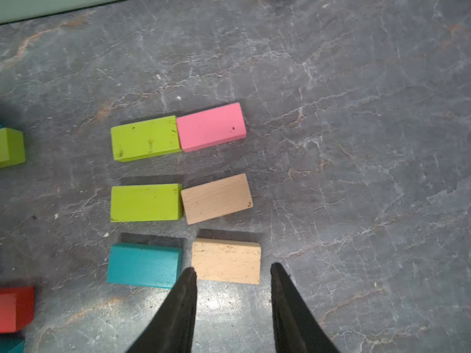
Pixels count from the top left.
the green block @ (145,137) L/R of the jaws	Left.
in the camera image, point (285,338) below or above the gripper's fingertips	Below.
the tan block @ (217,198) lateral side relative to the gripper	Left.
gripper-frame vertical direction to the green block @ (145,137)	Up.
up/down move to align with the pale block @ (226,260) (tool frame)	Down 53mm.
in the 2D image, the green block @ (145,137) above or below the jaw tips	Above.
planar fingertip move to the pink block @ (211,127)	Left 21mm and up 41mm.
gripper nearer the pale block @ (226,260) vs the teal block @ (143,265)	The pale block.
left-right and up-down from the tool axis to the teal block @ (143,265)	Left 78mm and down 58mm.
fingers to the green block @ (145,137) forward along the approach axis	111mm.
